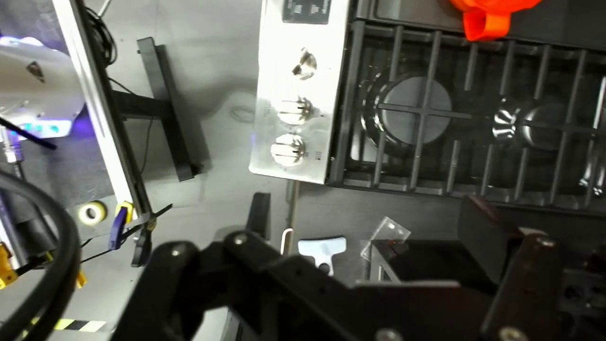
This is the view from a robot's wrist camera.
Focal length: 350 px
<question>How do pixel (110, 318) and the white clip at pixel (323, 250) compare, which is closer to the camera? Answer in a sentence.</question>
<answer>In the depth comparison of pixel (110, 318) and the white clip at pixel (323, 250), the closer one is the white clip at pixel (323, 250).</answer>
<question>which is deeper pixel (543, 171) or pixel (212, 236)
Answer in a sentence.</question>
<answer>Between pixel (543, 171) and pixel (212, 236), the more distant from the lens is pixel (212, 236).</answer>
<question>depth of pixel (252, 82)
Answer in feet. Answer in a sentence.</question>
<answer>In this image, the depth of pixel (252, 82) is roughly 5.1 ft.</answer>
<question>Pixel (241, 34) is how far from the camera? Answer in feet. Answer in a sentence.</question>
<answer>From where the picture was taken, pixel (241, 34) is about 5.0 ft away.</answer>
<question>What's the depth to pixel (145, 17)? Answer in feet. Answer in a sentence.</question>
<answer>From the viewpoint of this photo, pixel (145, 17) is 4.9 ft away.</answer>
